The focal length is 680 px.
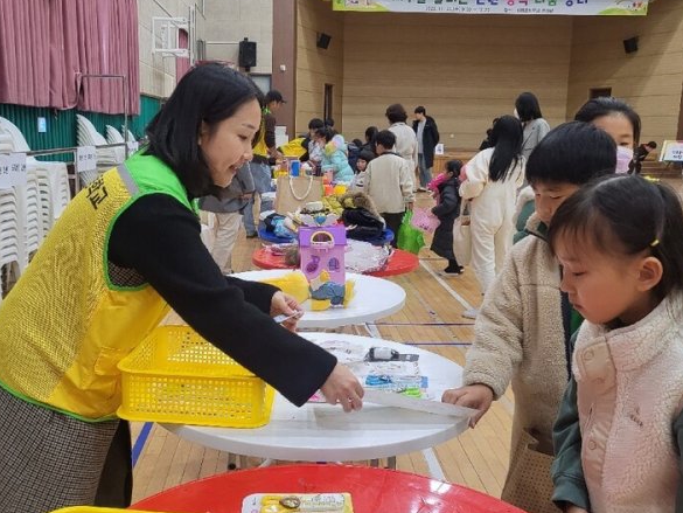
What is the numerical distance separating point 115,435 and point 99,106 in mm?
7675

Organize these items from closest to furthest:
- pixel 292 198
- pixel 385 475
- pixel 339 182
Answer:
pixel 385 475
pixel 292 198
pixel 339 182

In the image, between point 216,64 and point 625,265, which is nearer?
point 625,265

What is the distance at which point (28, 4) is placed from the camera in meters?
5.94

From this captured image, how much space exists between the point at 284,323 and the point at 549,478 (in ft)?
2.23

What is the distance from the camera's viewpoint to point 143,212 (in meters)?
1.14

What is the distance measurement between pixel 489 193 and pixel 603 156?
3.43 metres

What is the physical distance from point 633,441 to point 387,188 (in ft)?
16.2

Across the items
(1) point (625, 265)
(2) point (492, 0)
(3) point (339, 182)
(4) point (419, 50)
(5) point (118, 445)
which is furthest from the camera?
(4) point (419, 50)

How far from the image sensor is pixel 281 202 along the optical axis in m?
5.96

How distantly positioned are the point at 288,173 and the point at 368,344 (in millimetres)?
5211

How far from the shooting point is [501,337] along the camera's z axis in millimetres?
1500

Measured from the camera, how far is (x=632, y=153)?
2.07 m

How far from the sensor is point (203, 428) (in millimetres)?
1284

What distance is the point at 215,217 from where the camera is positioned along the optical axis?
5291 mm

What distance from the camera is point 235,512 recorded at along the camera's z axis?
108 centimetres

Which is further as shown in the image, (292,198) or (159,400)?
(292,198)

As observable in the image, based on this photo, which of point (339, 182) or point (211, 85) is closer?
point (211, 85)

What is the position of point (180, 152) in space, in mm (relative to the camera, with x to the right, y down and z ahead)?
(-296, -191, 1228)

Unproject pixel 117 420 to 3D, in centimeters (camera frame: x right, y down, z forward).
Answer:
(-44, 32, 132)

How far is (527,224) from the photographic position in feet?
4.92

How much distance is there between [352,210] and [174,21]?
8315 mm

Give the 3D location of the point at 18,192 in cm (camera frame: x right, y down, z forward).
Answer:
(-219, -43, 447)
